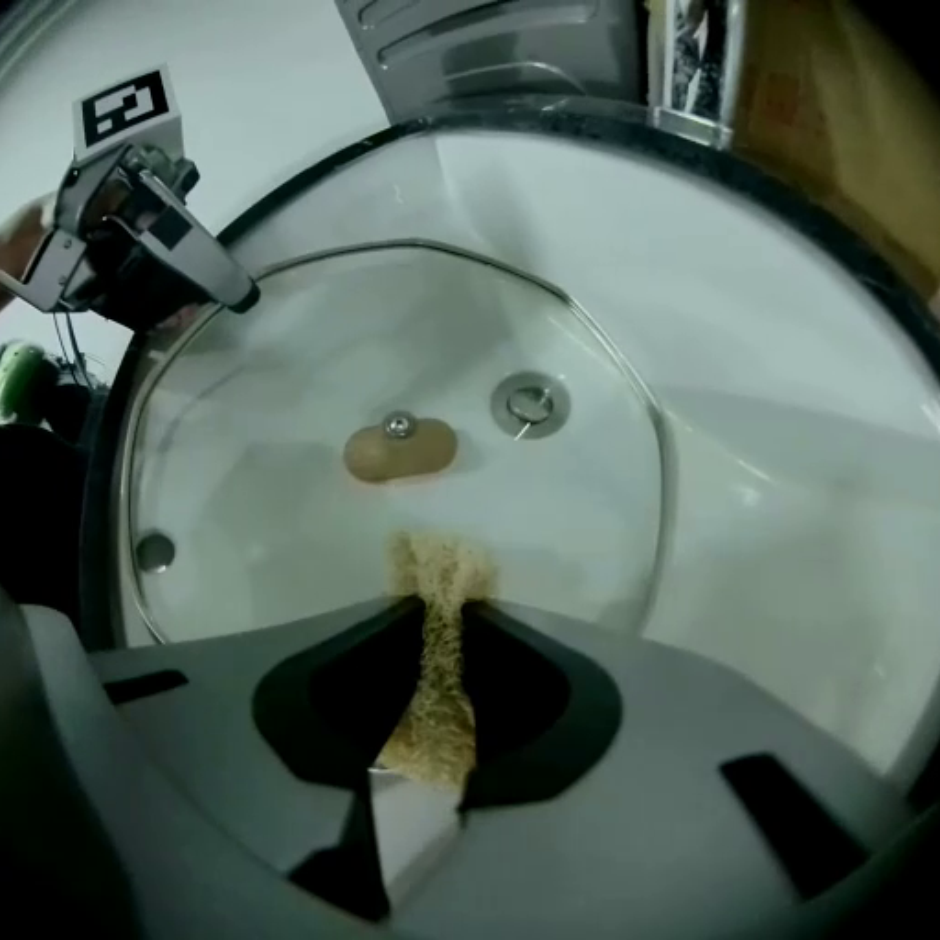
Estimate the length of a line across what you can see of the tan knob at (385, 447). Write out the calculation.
True size ≈ 7.6 cm
Edge pixels: (344, 453), (455, 437)
Apparent size = √((455 - 344)² + (453 - 437)²) = 112 px
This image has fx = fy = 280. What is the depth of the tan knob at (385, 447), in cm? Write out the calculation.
Distance from the camera = focal length × true size / apparent size = 280 × 7.6 / 112 = 19.0 cm
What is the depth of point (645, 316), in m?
0.14
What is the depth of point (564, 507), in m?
0.16
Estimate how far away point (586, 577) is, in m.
0.14
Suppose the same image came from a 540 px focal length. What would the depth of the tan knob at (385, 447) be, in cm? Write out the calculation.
Distance from the camera = focal length × true size / apparent size = 540 × 7.6 / 112 = 36.6 cm
